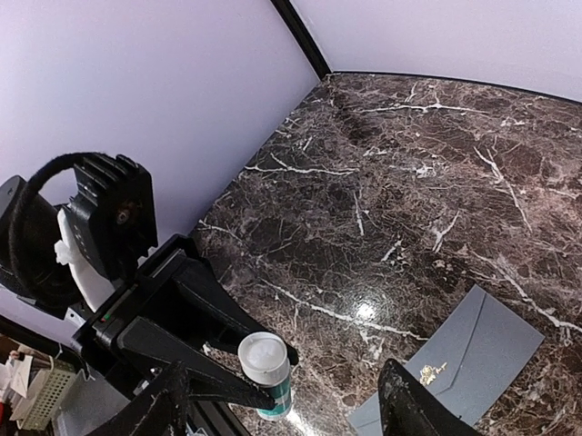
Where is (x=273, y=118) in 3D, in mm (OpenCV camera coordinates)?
(-24, -258, 774)

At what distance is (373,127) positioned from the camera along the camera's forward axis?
0.56 metres

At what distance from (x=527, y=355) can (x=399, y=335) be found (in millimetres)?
156

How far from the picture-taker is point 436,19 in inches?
17.92

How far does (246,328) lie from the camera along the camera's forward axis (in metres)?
0.15

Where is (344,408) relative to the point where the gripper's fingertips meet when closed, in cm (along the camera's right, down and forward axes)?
(7.2, 17.2, 22.3)

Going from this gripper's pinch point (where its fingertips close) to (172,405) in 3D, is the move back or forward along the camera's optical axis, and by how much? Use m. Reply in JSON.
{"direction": "back", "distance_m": 0.017}

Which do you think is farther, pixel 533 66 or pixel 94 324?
pixel 533 66

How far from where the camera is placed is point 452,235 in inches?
14.45

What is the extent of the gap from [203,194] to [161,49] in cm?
34.6

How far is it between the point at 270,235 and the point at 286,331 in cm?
17.9

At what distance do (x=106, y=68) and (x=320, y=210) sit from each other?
0.49 m

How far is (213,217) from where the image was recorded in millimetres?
661

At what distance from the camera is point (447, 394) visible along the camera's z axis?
0.26 metres

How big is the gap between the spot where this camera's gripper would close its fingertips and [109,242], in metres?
0.09

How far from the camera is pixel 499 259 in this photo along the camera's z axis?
0.32m

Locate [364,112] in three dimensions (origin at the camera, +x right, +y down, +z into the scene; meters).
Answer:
(0.168, -0.219, 0.601)

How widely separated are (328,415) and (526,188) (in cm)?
39.3

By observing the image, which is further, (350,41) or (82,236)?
(350,41)

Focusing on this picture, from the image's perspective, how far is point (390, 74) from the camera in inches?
26.06

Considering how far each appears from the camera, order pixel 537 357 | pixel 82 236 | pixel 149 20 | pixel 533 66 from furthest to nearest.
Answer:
pixel 149 20 > pixel 533 66 > pixel 537 357 > pixel 82 236

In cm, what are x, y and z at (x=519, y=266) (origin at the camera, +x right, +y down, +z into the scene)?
(28.3, 5.7, 29.5)

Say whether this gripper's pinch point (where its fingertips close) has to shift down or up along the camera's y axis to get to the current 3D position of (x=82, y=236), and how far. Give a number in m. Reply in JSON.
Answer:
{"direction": "up", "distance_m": 0.045}

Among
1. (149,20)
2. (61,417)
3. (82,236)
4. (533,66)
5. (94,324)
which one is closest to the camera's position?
(82,236)

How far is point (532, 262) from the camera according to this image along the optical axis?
0.29 m

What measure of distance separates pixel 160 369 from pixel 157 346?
0.51 inches

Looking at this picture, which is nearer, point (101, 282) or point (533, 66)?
point (101, 282)
